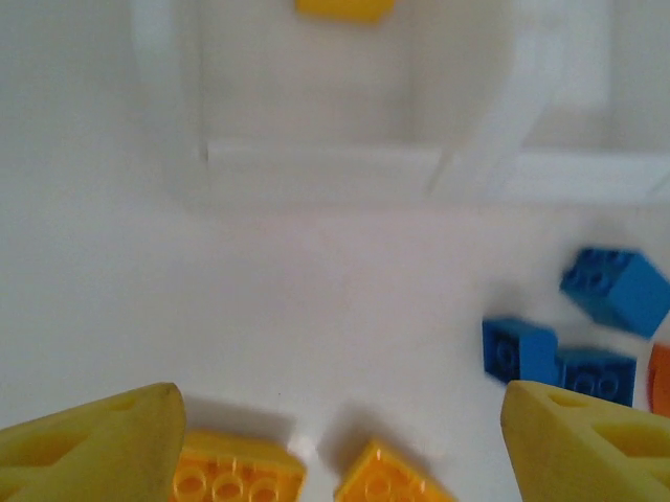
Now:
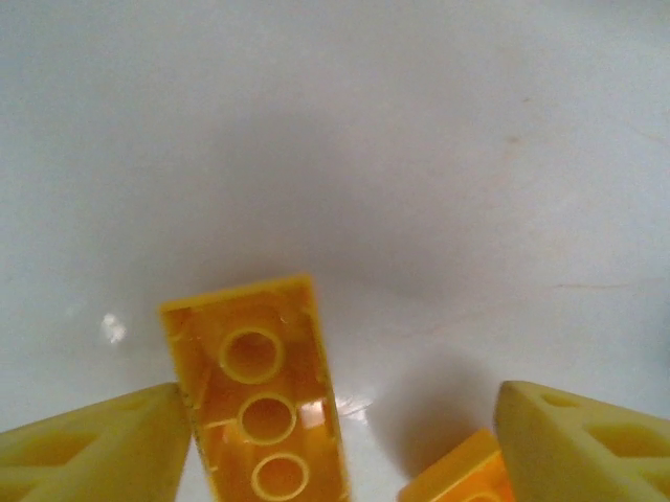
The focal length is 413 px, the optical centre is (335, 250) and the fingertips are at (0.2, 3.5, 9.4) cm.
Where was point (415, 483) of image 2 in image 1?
[342, 479]
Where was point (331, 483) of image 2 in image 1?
[292, 499]
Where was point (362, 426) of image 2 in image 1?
[315, 458]
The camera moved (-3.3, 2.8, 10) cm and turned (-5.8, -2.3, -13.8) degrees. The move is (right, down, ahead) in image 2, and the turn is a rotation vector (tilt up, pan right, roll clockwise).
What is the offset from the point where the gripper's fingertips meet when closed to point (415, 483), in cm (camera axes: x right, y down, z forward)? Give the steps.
Same point in image 1: (342, 479)
Lens distortion: small
With the camera's turn undone = (342, 479) rotated by (5.8, 2.3, 13.8) degrees = (310, 425)
Shift in x = 310 - 415 = -105 px
Pixels from centre = 310 - 335 = -25 px
Depth = (focal length * move right - pixels from centre * move ahead) / shift = (413 * (-3.3) - (-25) * 10) / (-105) = (-1362.9 - (-250)) / (-105) = -1112.9 / (-105) = 10.6 cm
Right of the camera = (x - centre x) * depth / focal length = (415 - 335) * 10.6 / 413 = 2.1 cm
Down from the camera = (y - centre y) * depth / focal length = (483 - 250) * 10.6 / 413 = 6.0 cm
From the fingertips = (right, down, depth) - fingertips = (2.1, 6.0, 10.6) - (0.2, 3.5, 9.4) = (1.9, 2.5, 1.2) cm
Is that point where the fingertips would close? no
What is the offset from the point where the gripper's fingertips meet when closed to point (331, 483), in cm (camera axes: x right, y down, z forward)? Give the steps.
Same point in image 1: (292, 499)
Lens distortion: small
With the camera's turn undone = (292, 499) rotated by (5.8, 2.3, 13.8) degrees = (260, 430)
Shift in x = 260 - 331 = -71 px
Pixels from centre = 260 - 335 = -75 px
Depth = (focal length * move right - pixels from centre * move ahead) / shift = (413 * (-3.3) - (-75) * 10) / (-71) = (-1362.9 - (-750)) / (-71) = -612.9 / (-71) = 8.6 cm
Right of the camera = (x - centre x) * depth / focal length = (331 - 335) * 8.6 / 413 = -0.1 cm
Down from the camera = (y - centre y) * depth / focal length = (483 - 250) * 8.6 / 413 = 4.9 cm
From the fingertips = (right, down, depth) - fingertips = (-0.1, 4.9, 8.6) - (0.2, 3.5, 9.4) = (-0.3, 1.4, -0.8) cm
Is that point where the fingertips would close? yes
